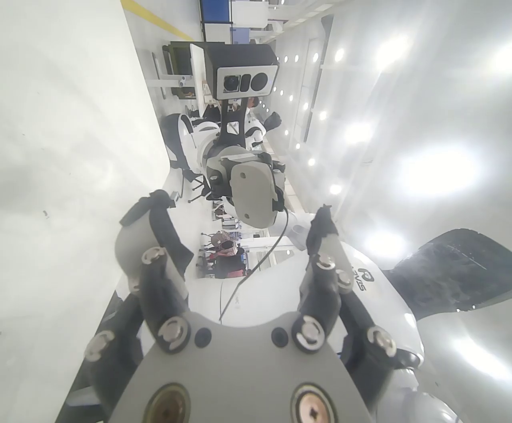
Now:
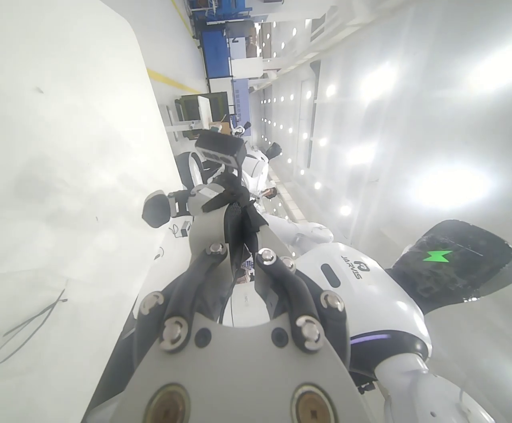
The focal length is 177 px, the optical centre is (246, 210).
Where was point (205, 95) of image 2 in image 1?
[199, 44]
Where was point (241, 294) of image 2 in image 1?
[233, 294]
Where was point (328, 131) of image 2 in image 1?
[331, 102]
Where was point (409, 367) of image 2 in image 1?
[402, 383]
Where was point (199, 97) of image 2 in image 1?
[192, 46]
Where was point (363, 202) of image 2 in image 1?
[354, 184]
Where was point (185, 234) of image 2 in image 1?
[172, 204]
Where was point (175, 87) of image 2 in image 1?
[163, 30]
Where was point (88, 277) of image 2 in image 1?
[38, 295]
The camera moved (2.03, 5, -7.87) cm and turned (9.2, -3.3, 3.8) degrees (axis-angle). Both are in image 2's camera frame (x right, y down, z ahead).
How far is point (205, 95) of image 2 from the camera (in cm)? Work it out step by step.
Match in image 1: (199, 44)
Lens distortion: small
With the camera's turn undone = (199, 44) rotated by (-9.2, 3.3, -3.8) degrees = (206, 95)
Disparity in x = 206 − 205 = 1 px, too small to triangulate
Depth by eye ≈ 273.7 cm
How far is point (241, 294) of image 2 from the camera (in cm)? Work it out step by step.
Match in image 1: (233, 294)
Lens distortion: small
With the camera's turn undone = (233, 294) rotated by (-9.2, 3.3, -3.8) degrees = (250, 332)
Disparity in y = 332 − 294 = 38 px
Pixels from centre = 332 − 210 = 122 px
Depth = (focal length × move down − pixels from centre × move ahead) / disparity = (177 × 5 − 122 × (-7.87)) / 38 = (885 − (-960.14)) / 38 = 1845.14 / 38 = 48.6 cm
